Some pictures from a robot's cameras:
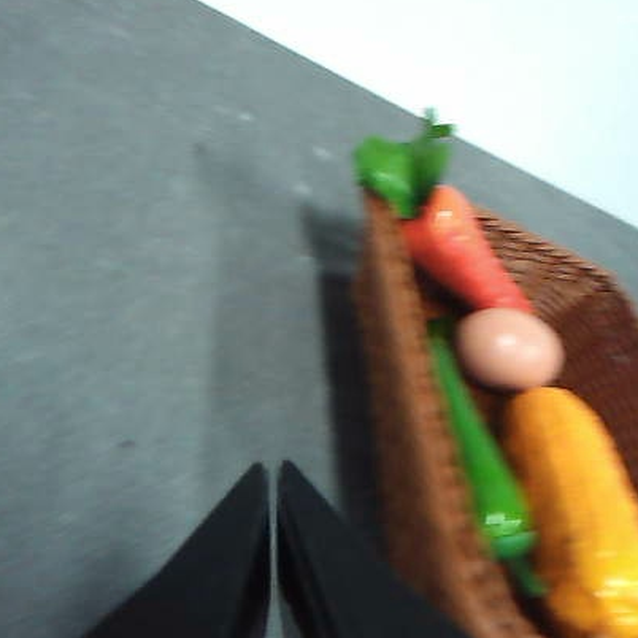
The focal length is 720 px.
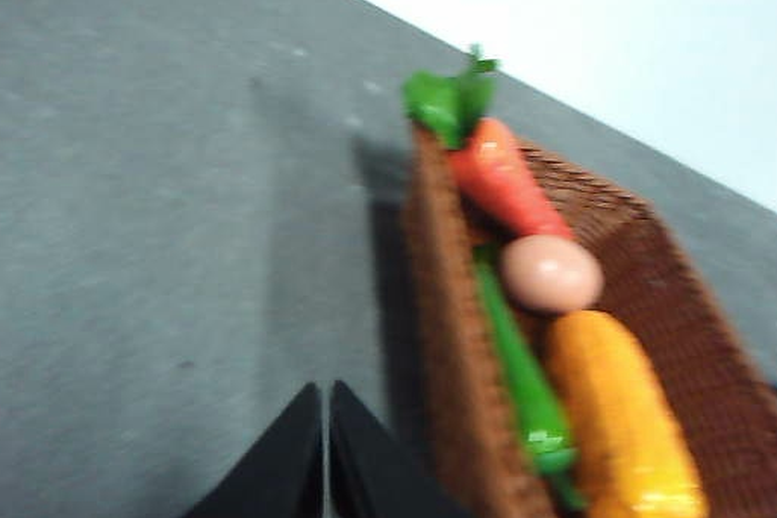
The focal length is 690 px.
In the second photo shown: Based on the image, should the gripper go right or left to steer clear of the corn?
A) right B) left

B

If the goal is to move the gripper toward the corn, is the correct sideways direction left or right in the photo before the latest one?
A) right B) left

A

